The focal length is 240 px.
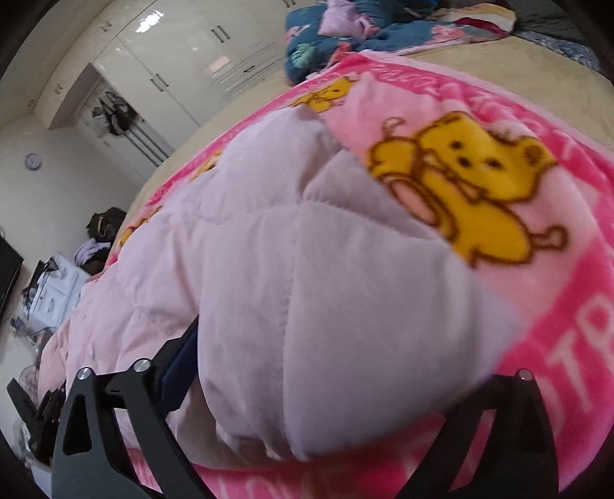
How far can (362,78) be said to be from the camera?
0.352 meters

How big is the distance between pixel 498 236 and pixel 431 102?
0.722 feet

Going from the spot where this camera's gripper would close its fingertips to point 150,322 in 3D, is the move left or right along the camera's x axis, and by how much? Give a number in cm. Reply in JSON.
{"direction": "left", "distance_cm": 9.0}

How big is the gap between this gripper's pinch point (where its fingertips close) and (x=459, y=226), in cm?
12.0

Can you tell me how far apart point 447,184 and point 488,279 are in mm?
86

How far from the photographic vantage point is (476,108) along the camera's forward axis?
0.588 feet

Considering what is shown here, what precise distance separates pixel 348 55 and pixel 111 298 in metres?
0.808

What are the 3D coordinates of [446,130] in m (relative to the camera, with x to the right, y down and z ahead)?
(0.144, -0.124, 0.185)

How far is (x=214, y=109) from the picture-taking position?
2.052m

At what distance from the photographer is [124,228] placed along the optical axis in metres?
0.872

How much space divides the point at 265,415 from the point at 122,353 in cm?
10.6

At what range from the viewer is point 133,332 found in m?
0.109

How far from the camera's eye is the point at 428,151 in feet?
0.604

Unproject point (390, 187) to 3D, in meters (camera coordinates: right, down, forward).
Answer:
(0.075, -0.057, 0.195)

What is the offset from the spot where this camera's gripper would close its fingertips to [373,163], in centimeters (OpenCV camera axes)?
(6.9, -12.7, 9.3)

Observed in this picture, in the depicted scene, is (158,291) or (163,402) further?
(158,291)

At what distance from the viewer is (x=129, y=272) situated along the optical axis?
0.142 m

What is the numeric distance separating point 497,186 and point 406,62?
440 mm

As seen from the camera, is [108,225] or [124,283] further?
[108,225]

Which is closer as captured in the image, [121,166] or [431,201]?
[431,201]

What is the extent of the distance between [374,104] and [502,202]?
0.251 meters

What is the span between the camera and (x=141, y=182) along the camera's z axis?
2766mm

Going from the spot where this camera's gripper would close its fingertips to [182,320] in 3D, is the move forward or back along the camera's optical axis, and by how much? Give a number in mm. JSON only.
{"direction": "back", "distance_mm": 24}

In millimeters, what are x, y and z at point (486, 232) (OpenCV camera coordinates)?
(121, -13, 123)

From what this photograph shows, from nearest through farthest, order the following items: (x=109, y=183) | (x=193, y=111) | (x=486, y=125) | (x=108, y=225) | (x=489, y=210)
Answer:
1. (x=489, y=210)
2. (x=486, y=125)
3. (x=108, y=225)
4. (x=193, y=111)
5. (x=109, y=183)

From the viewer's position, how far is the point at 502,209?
0.120 metres

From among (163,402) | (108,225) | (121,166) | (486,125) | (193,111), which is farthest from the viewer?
(121,166)
